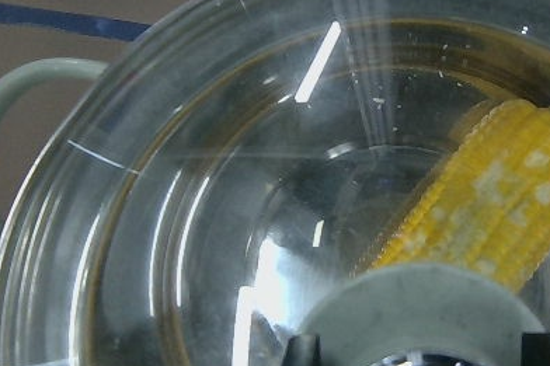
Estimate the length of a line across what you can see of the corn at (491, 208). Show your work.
Physical size ≈ 4.9 cm
Edge pixels: (440, 169), (547, 251)
Size in the image = √((547 - 440)² + (251 - 169)²) = 135 px
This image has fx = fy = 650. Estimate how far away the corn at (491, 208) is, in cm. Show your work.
Distance from the camera = focal length × physical size / size in the image = 650 × 4.9 / 135 = 23.6 cm
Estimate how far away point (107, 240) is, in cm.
21.0
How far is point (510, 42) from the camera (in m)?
0.218
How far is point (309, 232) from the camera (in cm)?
28.6
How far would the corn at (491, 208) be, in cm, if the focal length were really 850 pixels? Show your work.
Distance from the camera = focal length × physical size / size in the image = 850 × 4.9 / 135 = 30.9 cm
